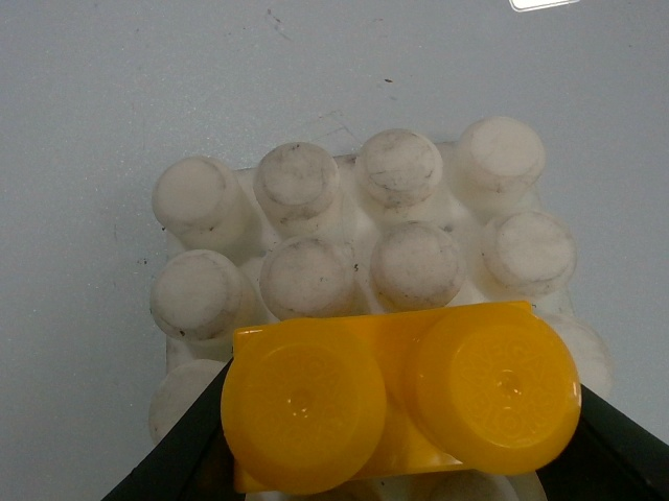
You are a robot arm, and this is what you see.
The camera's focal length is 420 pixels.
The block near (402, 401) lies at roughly 0.07 metres from the camera.
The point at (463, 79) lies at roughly 0.17 metres from the camera.
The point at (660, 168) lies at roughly 0.15 metres from the camera.
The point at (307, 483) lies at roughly 0.06 metres from the camera.
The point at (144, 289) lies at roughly 0.15 metres from the camera.
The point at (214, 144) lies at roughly 0.16 metres from the camera.
